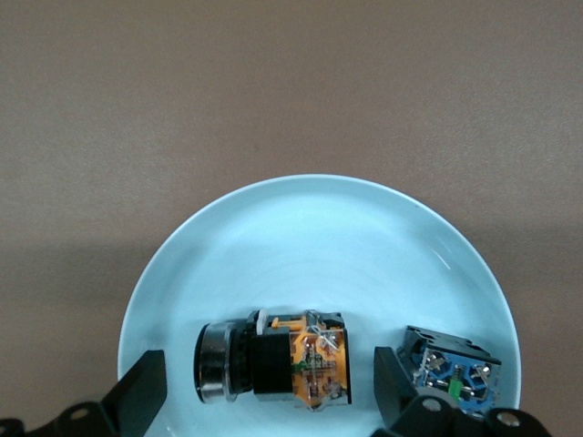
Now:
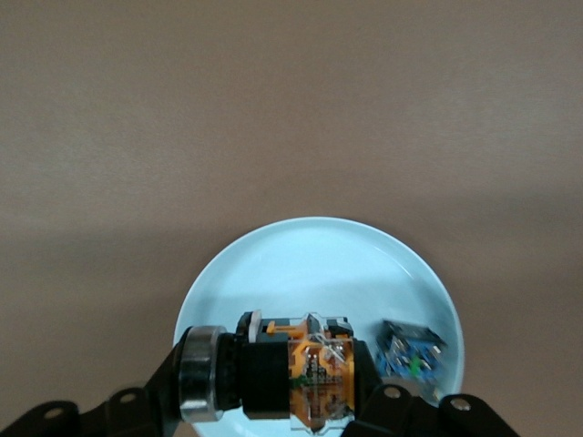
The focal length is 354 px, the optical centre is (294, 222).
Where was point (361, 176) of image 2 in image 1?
[382, 130]
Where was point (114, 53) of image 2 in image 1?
out of view
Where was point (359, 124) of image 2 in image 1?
[381, 62]
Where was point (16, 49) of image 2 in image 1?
out of view
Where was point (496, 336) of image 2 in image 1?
[563, 356]
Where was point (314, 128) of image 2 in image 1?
[322, 67]
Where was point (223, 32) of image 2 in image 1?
out of view
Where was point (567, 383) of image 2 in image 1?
out of view
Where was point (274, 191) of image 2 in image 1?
[267, 147]
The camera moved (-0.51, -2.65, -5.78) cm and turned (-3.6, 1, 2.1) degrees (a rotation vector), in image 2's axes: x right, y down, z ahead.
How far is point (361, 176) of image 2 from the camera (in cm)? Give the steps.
Same point in image 1: (382, 130)
Lens distortion: small
Corrected for the turn = (382, 130) rotated by (3.6, -1, -2.1) degrees = (373, 103)
Disparity in y = 103 - 176 = -73 px
Pixels from centre = 103 - 222 = -119 px
Depth = (focal length × move down - pixels from centre × move ahead) / disparity = (354 × (-2.65) - (-119) × (-5.78)) / (-73) = (-938.1 - 687.82) / (-73) = -1625.92 / (-73) = 22.3 cm
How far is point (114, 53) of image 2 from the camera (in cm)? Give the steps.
Same point in image 1: out of view, so can't triangulate
Depth by eye ≈ 22.1 cm
